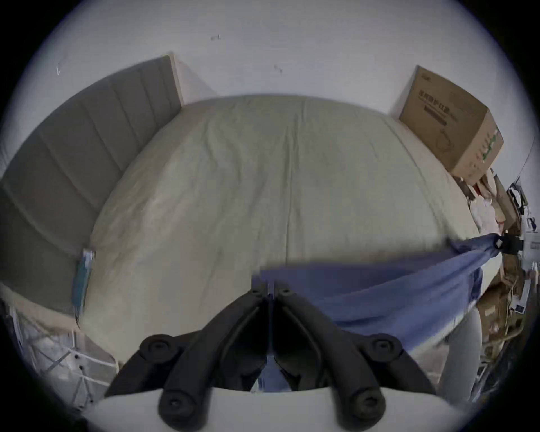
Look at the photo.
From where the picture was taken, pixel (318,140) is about 45 centimetres away.
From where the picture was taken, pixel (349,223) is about 29 centimetres away.
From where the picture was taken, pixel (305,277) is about 22 centimetres away.
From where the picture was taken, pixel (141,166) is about 39 centimetres away.
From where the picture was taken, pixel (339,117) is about 59 centimetres away.
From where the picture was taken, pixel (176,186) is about 34 centimetres away.
